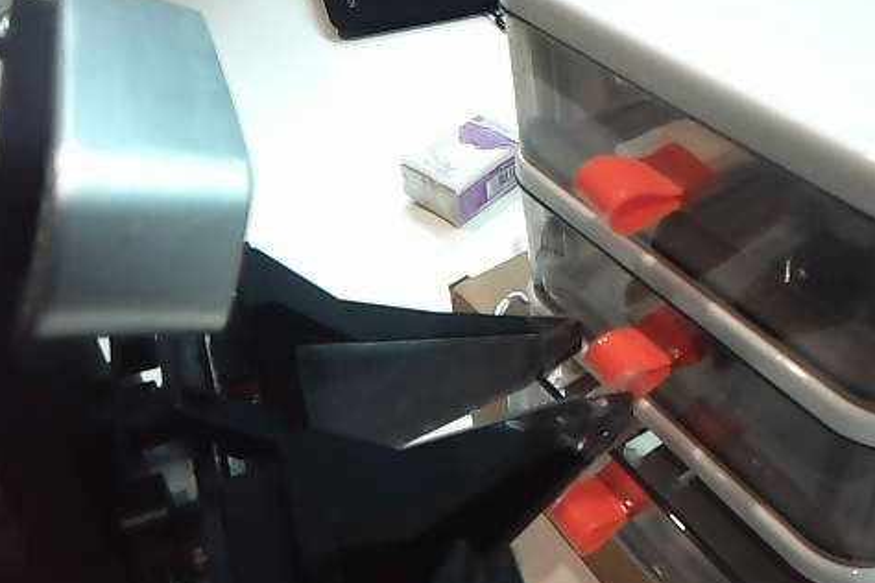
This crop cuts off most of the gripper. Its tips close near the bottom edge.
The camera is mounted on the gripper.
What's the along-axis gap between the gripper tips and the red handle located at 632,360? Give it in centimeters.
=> Estimated 9.5 cm.
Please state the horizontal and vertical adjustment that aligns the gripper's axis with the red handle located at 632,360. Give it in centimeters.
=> You'd move 2.3 cm right and 4.4 cm down.
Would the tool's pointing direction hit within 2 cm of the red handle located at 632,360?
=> No.
